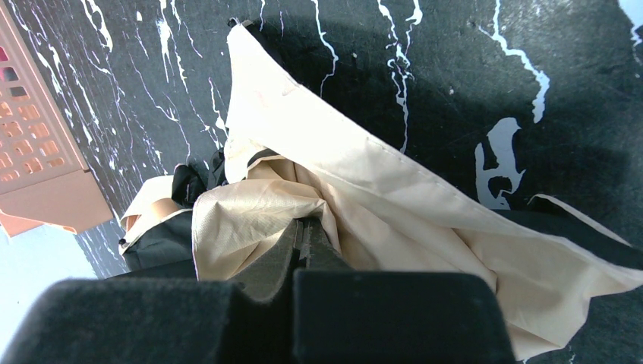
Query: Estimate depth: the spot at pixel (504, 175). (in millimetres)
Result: 99 millimeters.
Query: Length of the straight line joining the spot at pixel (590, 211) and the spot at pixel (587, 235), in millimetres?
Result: 8 millimeters.
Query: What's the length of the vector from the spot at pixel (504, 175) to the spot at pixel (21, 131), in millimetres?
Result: 459 millimeters.
